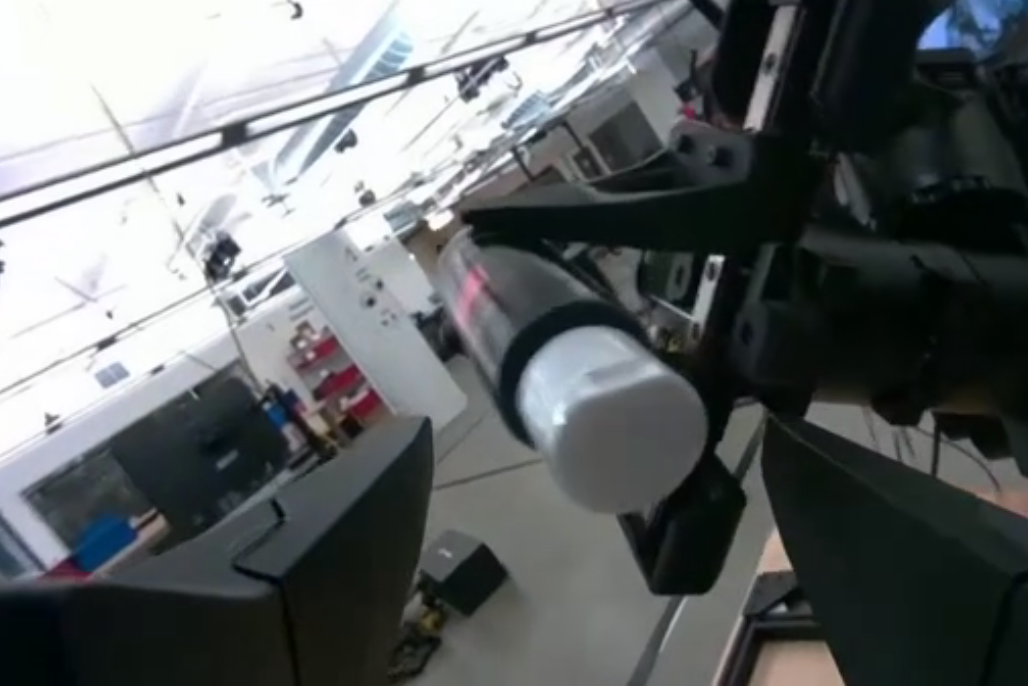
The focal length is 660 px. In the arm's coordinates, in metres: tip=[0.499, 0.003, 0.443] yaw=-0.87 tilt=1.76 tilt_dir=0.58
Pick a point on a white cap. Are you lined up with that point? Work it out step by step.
White cap: at (612, 413)
Spot straight below the gripper: (600, 440)
Gap right in the picture ~ 0.005 m
Gap up in the picture ~ -0.012 m (measured parallel to the ground, though from here the point appears above the landing spot)
Picture right, in the arm's axes = (cos(yaw), sin(yaw)) = (cos(-0.87), sin(-0.87)) = (0.645, -0.764)
Picture up, in the arm's axes = (-sin(yaw), cos(yaw)) = (0.764, 0.645)
Move = gap right * picture right + gap up * picture up = 0.005 * (0.645, -0.764) + (-0.012) * (0.764, 0.645) = (-0.006, -0.012) m
New position = tip + move = (0.499, 0.003) + (-0.006, -0.012) = (0.493, -0.009) m
Length of the move = sqrt((-0.006)**2 + (-0.012)**2) = 0.013 m
Lined up (within 0.02 m)? 0.013 < 0.02, so yes
